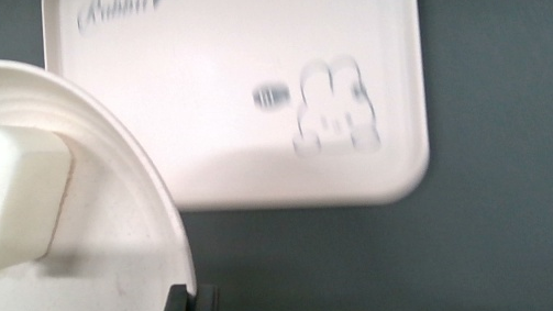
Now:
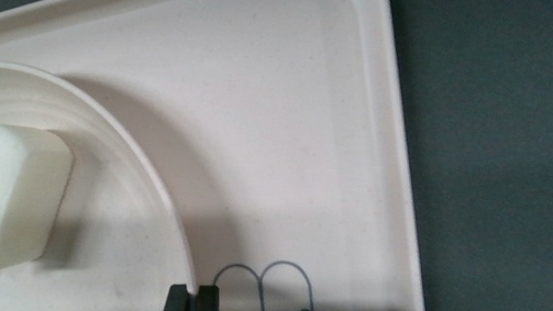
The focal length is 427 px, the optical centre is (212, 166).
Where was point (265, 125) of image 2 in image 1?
out of view
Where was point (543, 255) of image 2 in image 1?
[481, 42]
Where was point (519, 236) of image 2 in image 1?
[469, 33]
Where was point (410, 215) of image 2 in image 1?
[412, 24]
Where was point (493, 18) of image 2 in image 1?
out of view
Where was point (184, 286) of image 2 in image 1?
on the gripper
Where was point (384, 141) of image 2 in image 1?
out of view
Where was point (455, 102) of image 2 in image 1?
out of view
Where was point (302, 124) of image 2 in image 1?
out of view
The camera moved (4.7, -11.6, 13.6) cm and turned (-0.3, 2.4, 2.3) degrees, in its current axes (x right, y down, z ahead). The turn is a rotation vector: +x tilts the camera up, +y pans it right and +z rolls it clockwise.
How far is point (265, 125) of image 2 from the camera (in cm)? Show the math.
In image 1: out of view, so can't triangulate
Estimated depth ≈ 16.4 cm
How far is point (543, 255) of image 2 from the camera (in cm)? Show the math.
In image 1: (481, 42)
Lens distortion: small
Corrected for the turn = (481, 42) rotated by (0.3, -2.4, -2.3) degrees = (452, 33)
Disparity in y = 33 - 255 = -222 px
Pixels from centre = 33 - 166 = -133 px
Depth = (focal length × move down - pixels from centre × move ahead) / disparity = (427 × (-11.6) - (-133) × 13.6) / (-222) = (-4953.2 - (-1808.8)) / (-222) = -3144.4 / (-222) = 14.2 cm
